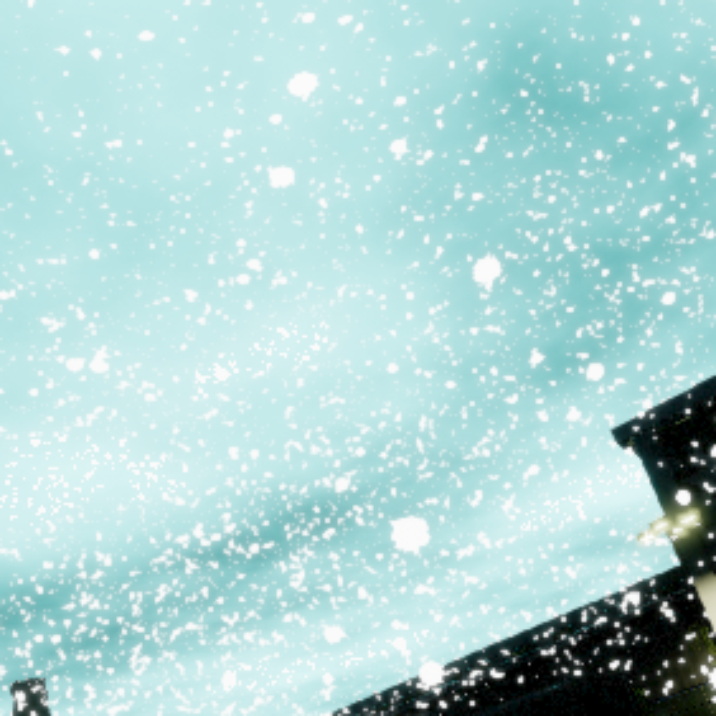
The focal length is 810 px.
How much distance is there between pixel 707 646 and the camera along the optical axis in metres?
33.0

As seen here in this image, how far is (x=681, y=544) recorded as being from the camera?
33079 mm

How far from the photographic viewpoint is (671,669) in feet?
110

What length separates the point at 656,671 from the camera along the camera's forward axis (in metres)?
34.0

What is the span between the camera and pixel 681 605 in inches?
1594
